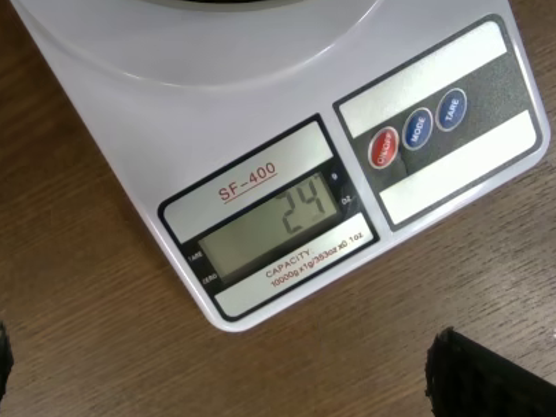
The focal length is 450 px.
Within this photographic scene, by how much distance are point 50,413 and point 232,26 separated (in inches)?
6.90

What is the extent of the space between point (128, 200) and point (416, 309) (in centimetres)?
13.3

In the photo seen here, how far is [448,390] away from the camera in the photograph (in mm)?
97

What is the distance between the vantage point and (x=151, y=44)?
0.446ft

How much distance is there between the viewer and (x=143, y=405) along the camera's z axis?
0.626 ft

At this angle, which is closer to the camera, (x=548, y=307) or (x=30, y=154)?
(x=30, y=154)

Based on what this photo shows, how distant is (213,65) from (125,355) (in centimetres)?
12.6

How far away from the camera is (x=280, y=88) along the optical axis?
15.6 cm

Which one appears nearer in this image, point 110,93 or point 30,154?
point 110,93

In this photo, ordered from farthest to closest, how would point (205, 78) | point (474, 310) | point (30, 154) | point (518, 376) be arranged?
point (474, 310) → point (30, 154) → point (205, 78) → point (518, 376)

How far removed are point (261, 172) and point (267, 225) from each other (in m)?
0.02

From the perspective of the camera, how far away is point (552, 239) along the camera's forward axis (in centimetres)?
21.0

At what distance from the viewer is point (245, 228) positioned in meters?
0.17

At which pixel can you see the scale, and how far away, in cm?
(433, 125), 17.2 cm

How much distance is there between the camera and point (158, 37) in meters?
0.14

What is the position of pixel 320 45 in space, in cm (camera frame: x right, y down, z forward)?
(1.4, -5.5, 15.1)

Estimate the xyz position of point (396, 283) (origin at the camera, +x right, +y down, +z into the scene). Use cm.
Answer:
(5.0, 3.2, 20.1)

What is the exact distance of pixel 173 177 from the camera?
6.12 inches
